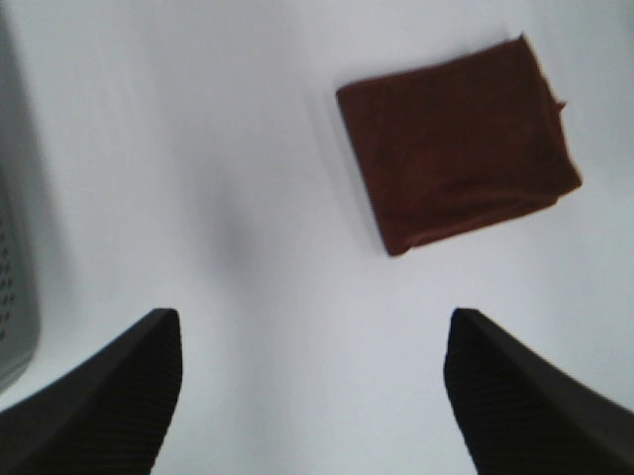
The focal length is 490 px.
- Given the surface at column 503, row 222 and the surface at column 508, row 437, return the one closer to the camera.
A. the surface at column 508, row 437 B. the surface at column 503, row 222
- A
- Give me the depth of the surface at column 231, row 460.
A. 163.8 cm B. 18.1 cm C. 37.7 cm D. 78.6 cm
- C
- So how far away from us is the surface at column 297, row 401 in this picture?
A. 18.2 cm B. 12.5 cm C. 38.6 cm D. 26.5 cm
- C
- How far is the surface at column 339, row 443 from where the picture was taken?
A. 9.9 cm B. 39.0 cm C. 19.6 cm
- B
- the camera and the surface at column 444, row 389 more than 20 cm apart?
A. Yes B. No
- A
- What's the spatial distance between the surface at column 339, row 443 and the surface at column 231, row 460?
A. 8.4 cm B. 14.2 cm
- A
